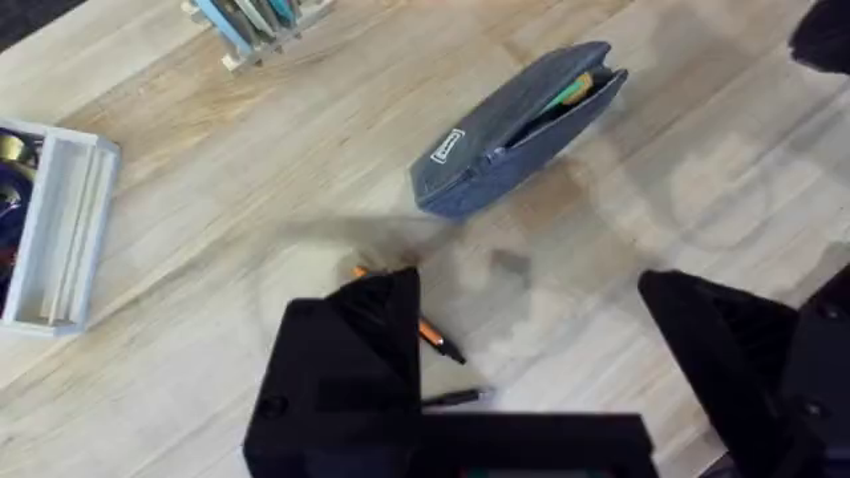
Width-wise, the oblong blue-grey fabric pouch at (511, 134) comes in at 8.4 cm.
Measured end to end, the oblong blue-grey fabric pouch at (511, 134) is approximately 23.8 cm.
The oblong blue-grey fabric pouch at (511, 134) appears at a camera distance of 41.7 cm.
